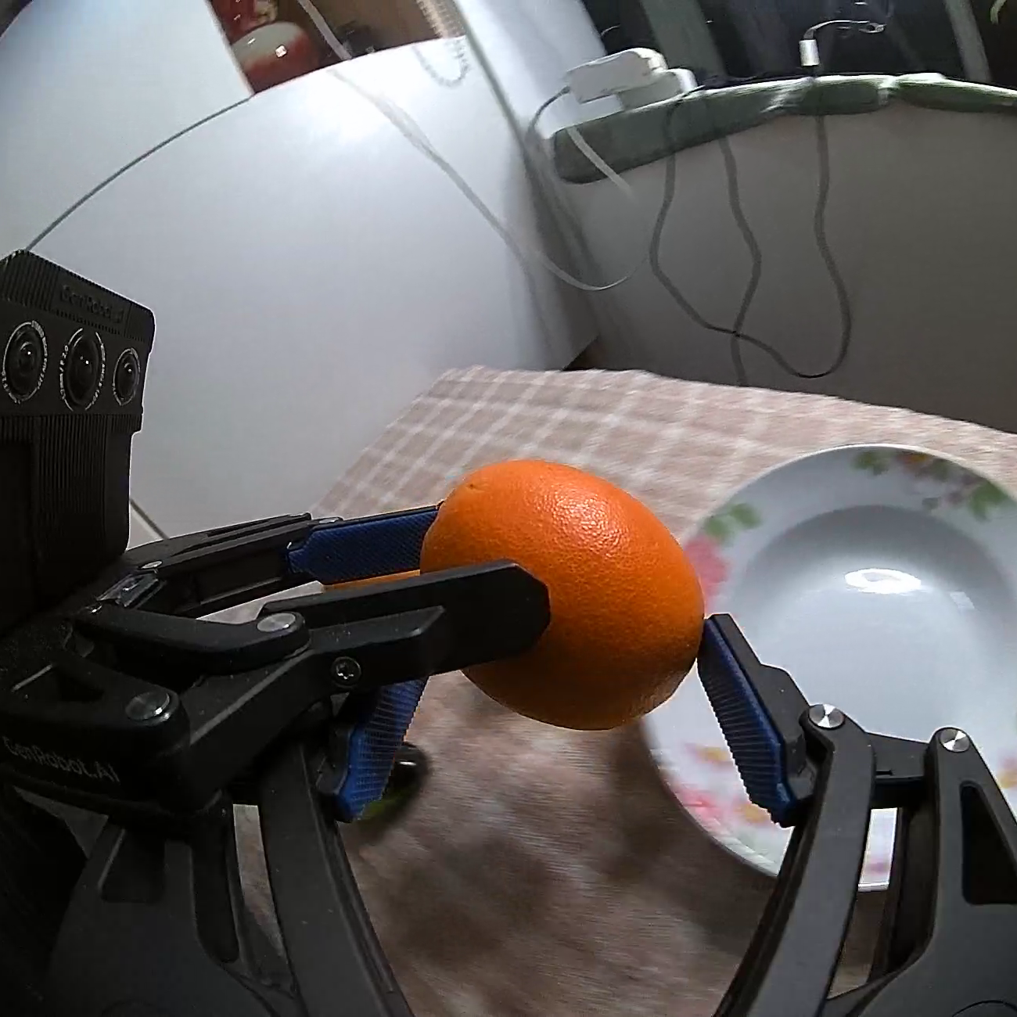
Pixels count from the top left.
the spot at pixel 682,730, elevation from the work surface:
1 inch.
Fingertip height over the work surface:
3 inches.
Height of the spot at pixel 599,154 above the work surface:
6 inches.
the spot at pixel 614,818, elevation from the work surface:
0 inches.
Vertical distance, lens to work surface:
7 inches.
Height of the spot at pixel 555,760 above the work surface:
0 inches.
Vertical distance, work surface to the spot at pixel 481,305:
1 inch.
